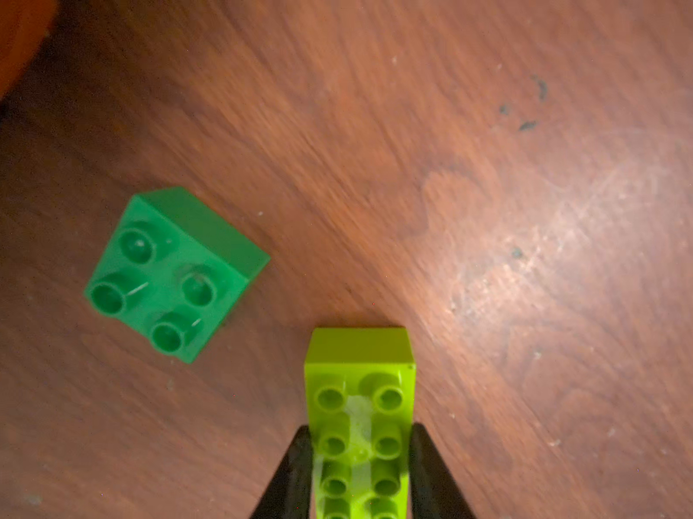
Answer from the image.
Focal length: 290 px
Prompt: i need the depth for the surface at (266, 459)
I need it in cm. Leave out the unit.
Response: 12.5

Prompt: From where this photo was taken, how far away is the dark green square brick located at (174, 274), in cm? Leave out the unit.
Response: 7.9

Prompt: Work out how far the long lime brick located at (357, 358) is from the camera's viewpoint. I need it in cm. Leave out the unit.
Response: 8.3

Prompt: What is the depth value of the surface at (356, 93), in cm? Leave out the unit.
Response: 8.1

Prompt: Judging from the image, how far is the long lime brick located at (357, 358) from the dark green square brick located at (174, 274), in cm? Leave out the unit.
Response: 5.4

